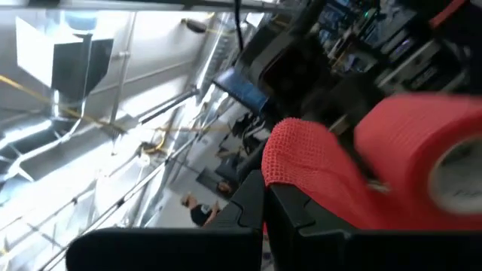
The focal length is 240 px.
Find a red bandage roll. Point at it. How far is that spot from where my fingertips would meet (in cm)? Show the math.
Where the fingertips would meet: pixel (265, 180), depth ~ 11.0 cm
Red bandage roll: pixel (419, 132), depth ~ 8.7 cm
Ahead = object depth - fingertip depth = 8.7 - 11.0 = -2.3 cm
Right of the fingertips ~ 5.3 cm
Down from the fingertips ~ -2.1 cm
Total distance = sqrt(ahead**2 + right**2 + down**2) = sqrt((-2.3)**2 + 5.3**2 + (-2.1)**2) = 6.1 cm
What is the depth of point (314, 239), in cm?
5.1
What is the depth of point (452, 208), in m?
0.089
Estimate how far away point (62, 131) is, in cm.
214.9
